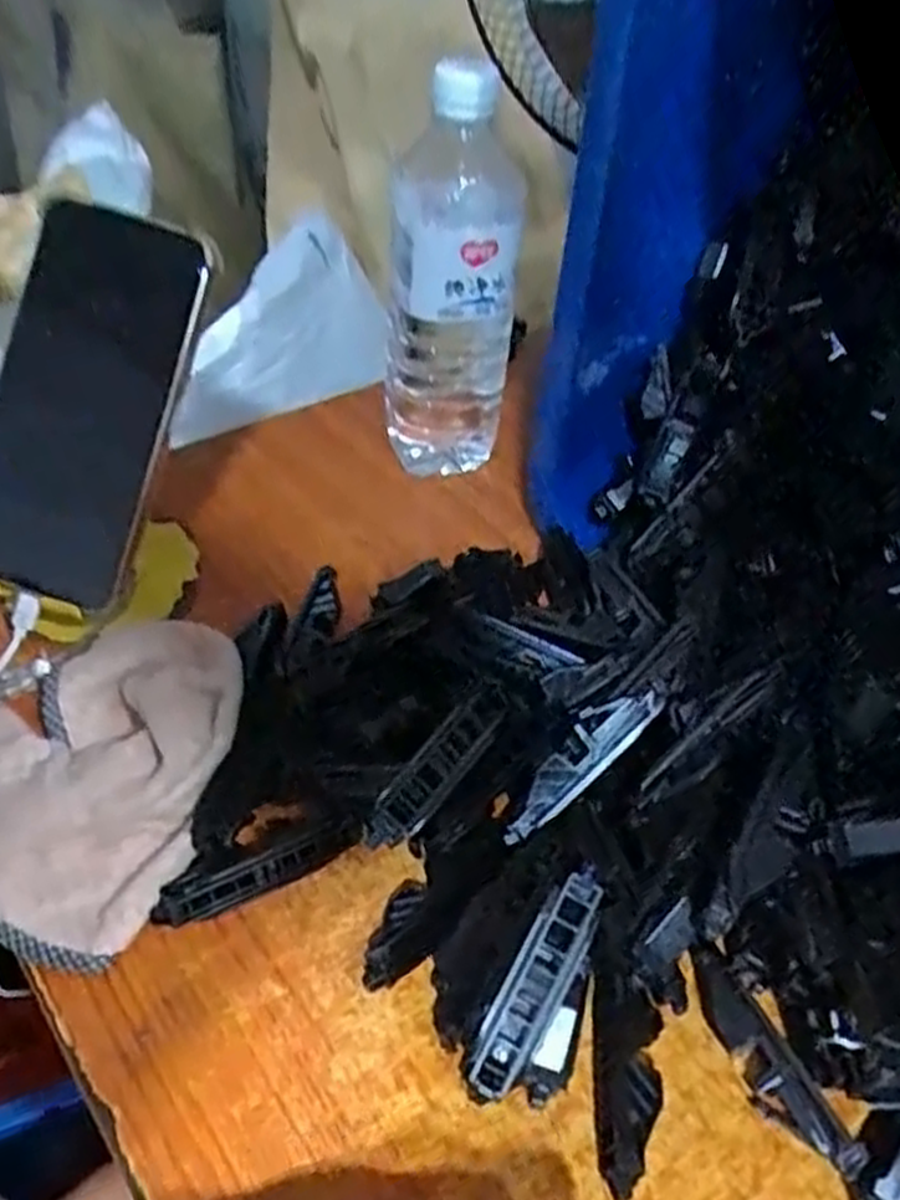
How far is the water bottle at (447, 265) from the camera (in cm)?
51.8
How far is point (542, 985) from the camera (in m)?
0.31
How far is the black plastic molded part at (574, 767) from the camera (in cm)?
36.7
